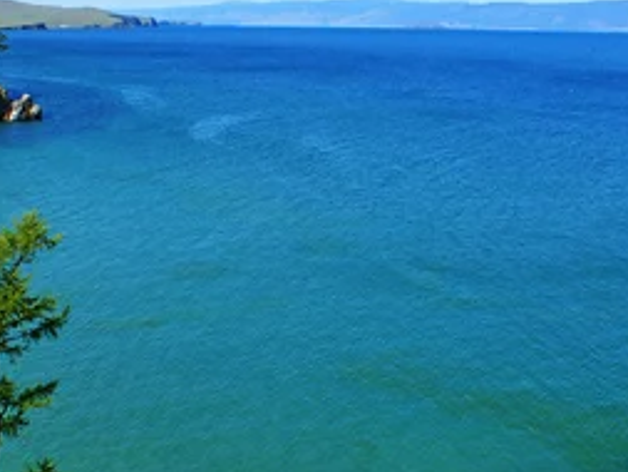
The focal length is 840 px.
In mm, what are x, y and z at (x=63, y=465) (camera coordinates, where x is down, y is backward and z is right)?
(7913, -30849, -8603)

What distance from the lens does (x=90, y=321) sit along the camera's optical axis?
1667 inches

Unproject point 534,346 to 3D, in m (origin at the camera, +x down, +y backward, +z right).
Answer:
(5.13, -39.21, 10.39)

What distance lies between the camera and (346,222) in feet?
196

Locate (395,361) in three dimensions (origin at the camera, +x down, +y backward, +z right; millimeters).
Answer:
(5564, -38139, 3765)

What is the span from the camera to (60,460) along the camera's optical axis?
31.1 metres

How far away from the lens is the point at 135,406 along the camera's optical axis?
3458 cm

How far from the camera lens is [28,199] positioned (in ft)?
217

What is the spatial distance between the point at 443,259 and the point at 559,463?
22.4 m

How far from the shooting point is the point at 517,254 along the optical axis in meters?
52.6

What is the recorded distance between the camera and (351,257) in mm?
51858

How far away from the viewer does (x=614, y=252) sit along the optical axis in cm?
5263

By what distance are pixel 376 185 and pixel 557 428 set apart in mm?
40842

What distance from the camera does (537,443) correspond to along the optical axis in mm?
31589

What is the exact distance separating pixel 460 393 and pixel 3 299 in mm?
19439
